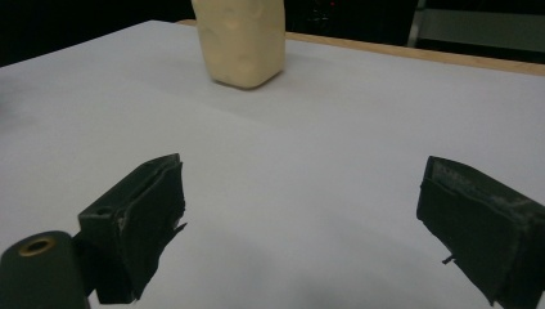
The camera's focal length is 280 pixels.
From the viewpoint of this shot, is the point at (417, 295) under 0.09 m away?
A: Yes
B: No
B
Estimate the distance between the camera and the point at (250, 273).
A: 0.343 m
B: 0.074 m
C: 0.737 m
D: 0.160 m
D
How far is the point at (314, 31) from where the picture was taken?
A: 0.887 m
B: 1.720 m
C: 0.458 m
B
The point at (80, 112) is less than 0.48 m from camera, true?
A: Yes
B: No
A
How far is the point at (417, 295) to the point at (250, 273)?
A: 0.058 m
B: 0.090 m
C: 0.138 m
B
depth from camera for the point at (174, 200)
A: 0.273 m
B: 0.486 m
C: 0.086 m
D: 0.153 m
C
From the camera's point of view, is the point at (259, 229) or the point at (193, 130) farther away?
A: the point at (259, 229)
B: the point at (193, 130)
B
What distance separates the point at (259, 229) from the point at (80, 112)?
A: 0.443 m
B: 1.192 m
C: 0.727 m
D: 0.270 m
D
